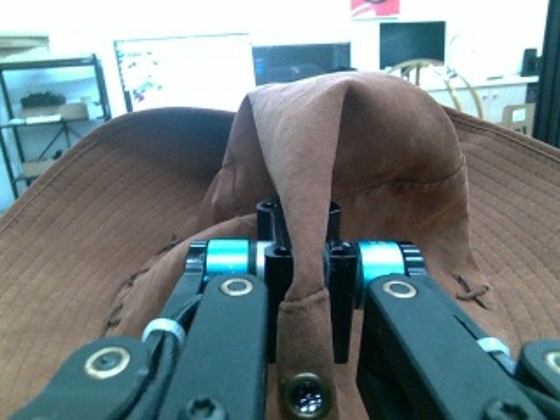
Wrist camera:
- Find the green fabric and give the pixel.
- The camera can't see the green fabric from here.
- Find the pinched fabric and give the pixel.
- (x=307, y=263)
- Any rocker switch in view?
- no
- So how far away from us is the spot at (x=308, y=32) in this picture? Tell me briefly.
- The camera depth at the spot at (x=308, y=32) is 9.6 feet.
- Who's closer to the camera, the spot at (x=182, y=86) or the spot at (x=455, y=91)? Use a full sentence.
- Between the spot at (x=455, y=91) and the spot at (x=182, y=86), the nearer to the camera turns out to be the spot at (x=182, y=86).
